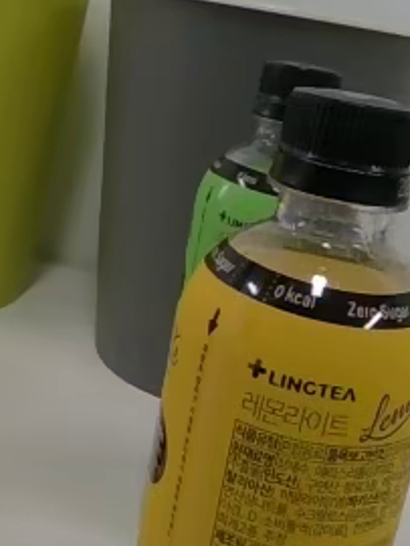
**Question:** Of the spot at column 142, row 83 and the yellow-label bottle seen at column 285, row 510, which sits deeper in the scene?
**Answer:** spot at column 142, row 83

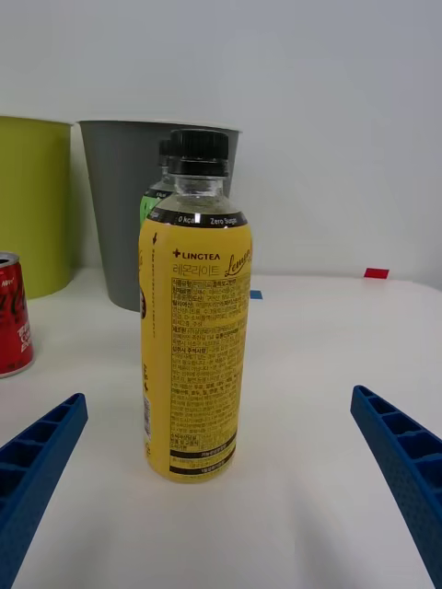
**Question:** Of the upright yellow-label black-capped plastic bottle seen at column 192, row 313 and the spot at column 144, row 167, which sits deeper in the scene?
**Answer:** spot at column 144, row 167

